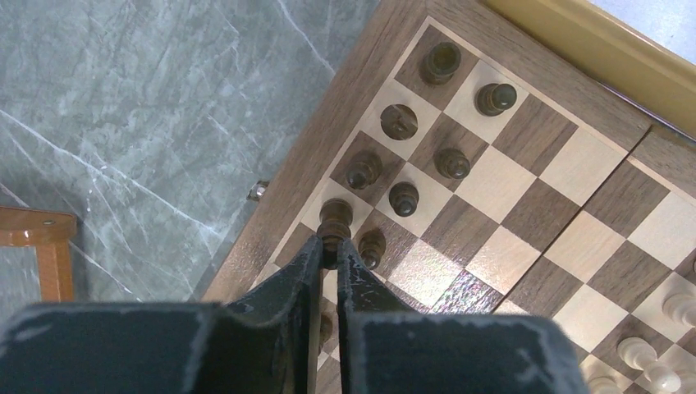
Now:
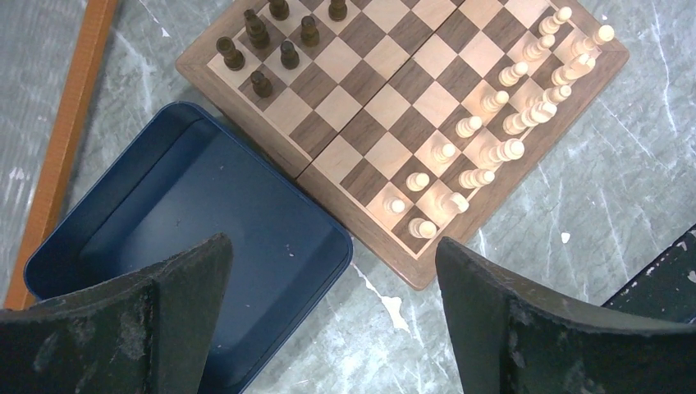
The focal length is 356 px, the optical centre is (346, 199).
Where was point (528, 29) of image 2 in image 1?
[673, 270]
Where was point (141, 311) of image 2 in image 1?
on the gripper
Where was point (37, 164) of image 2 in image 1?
out of view
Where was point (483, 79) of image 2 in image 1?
[589, 354]
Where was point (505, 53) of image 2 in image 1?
[628, 313]
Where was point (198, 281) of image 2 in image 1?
on the gripper
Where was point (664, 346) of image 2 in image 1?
on the gripper
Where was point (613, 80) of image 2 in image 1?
out of view
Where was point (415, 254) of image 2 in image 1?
out of view
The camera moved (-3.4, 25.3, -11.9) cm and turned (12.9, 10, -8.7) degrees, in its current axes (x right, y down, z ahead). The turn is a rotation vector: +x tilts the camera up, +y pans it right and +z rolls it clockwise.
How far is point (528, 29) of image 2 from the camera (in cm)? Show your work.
Same point in image 1: (673, 270)
Lens distortion: small
Without the rotation = (673, 270) rotated by (-12.9, -10, 8.7) degrees = (575, 386)
Disparity in y = 386 - 29 = 357 px
Pixels from centre = 386 - 199 = 187 px
Depth = (focal length * move down - pixels from centre * move ahead) / disparity = (356 * 25.3 - 187 * (-11.9)) / 357 = (9006.8 - (-2225.3)) / 357 = 11232.1 / 357 = 31.5 cm
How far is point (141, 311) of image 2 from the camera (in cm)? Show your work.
Same point in image 1: it moves with the camera, so can't triangulate
Depth by eye ≈ 8.4 cm
